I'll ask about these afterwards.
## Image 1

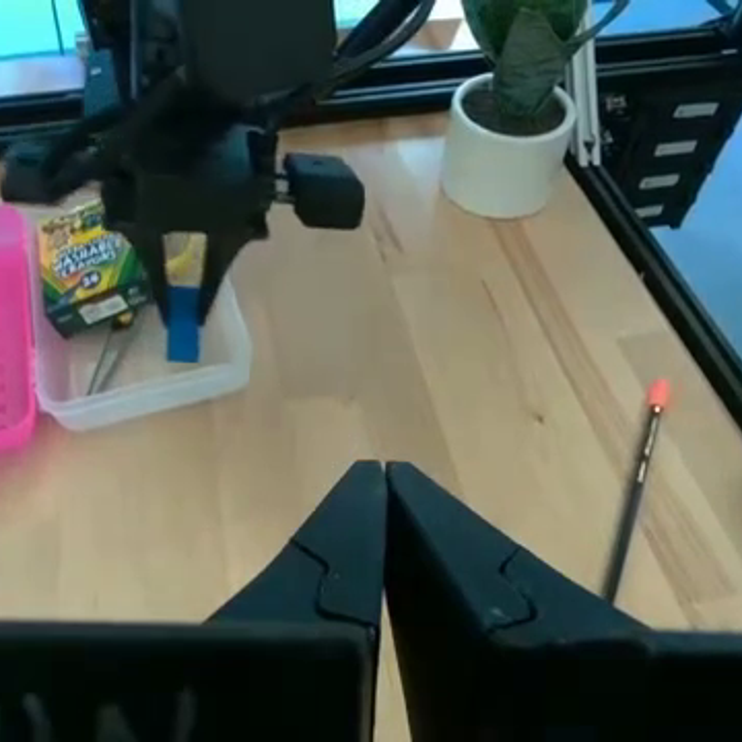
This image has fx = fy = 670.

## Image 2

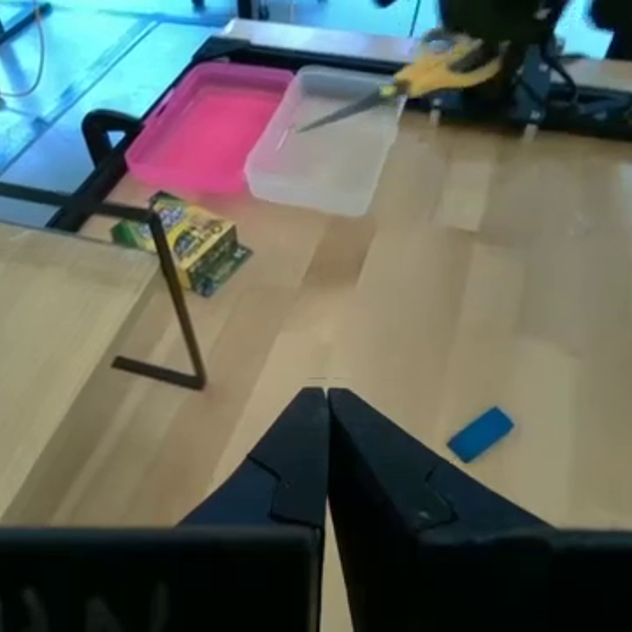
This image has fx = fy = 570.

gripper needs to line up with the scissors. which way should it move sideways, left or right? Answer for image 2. Right.
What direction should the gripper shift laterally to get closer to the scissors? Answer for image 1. Left.
